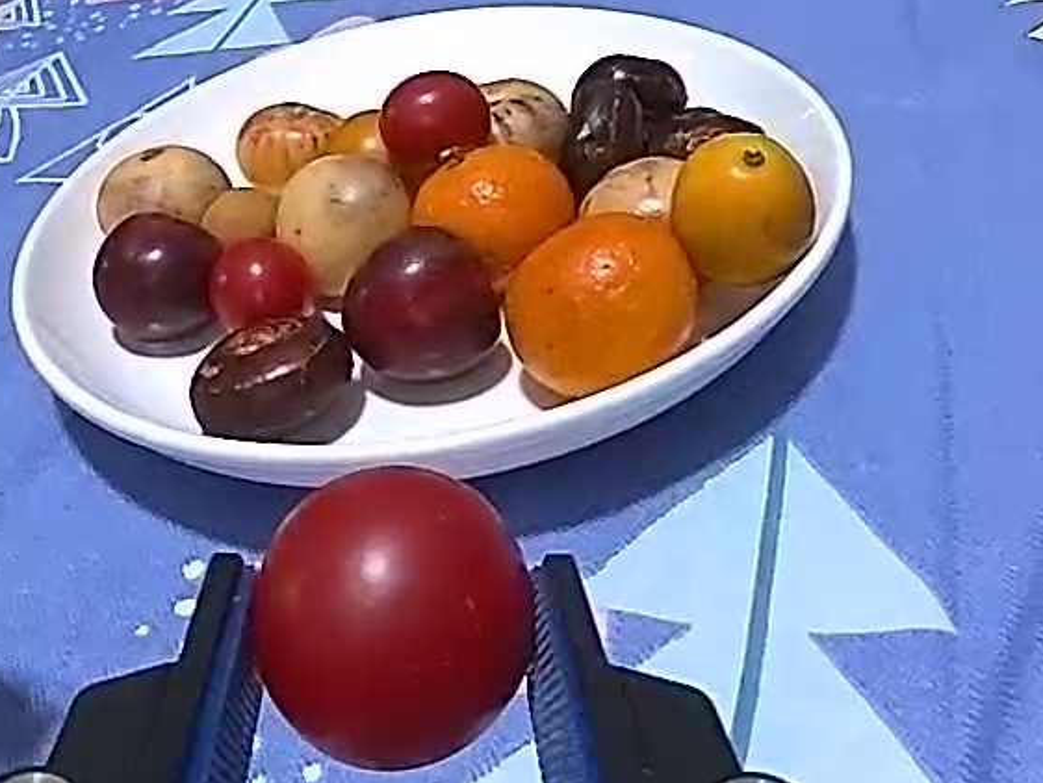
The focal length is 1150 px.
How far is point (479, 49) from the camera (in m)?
0.432
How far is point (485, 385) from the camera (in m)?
0.298
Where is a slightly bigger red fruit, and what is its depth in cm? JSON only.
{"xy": [390, 615], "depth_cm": 10.6}
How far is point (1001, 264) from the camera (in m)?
0.309
